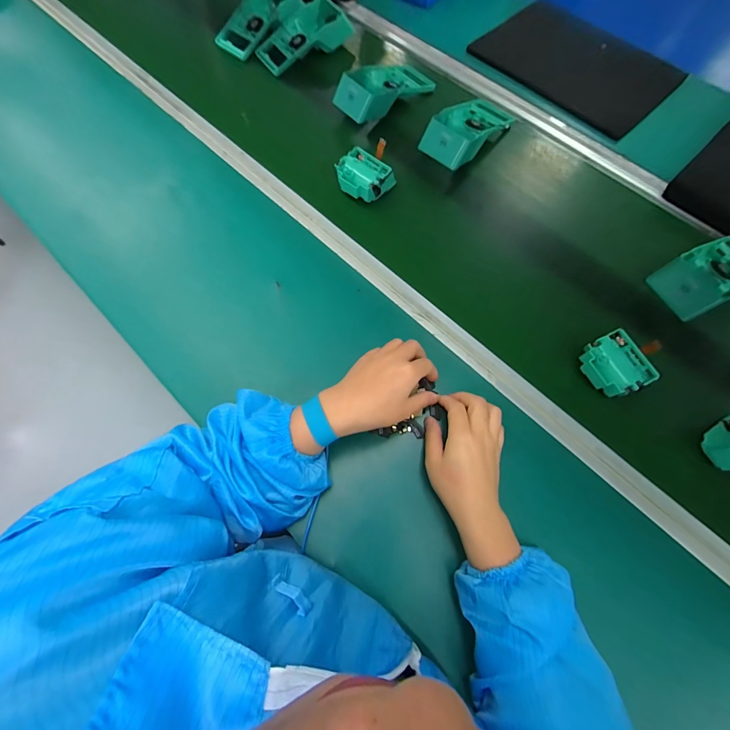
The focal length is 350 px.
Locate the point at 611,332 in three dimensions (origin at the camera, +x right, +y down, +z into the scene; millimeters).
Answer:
(310, -41, 443)

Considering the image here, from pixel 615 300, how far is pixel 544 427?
7.59 inches

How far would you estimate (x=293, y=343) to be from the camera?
48.2cm

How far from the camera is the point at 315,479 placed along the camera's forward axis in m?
0.368

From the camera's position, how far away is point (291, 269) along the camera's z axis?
0.516 meters

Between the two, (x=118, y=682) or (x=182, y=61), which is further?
(x=182, y=61)

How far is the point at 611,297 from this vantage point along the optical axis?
18.46 inches

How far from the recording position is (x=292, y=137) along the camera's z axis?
2.302 ft

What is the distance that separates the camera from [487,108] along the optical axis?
2.035ft

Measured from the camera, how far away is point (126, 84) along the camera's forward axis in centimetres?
64.4

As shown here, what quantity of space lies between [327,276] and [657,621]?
60.0 centimetres

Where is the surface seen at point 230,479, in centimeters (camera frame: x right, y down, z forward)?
(-13.1, 11.2, 34.4)

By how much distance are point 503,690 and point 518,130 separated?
769 mm

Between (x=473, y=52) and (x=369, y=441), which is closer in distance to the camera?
(x=369, y=441)

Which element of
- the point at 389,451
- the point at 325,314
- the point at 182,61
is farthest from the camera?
the point at 182,61

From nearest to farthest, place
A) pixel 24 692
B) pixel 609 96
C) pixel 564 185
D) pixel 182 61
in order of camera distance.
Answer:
pixel 24 692 < pixel 564 185 < pixel 609 96 < pixel 182 61

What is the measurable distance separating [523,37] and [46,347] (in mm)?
1946

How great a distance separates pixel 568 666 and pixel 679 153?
741 millimetres

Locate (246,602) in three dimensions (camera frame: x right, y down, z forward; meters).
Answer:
(-0.084, 0.169, 0.250)

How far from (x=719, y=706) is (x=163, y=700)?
1.762ft

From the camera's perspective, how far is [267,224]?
537mm

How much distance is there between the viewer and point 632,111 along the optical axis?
2.031 ft

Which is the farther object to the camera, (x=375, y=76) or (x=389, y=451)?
(x=375, y=76)
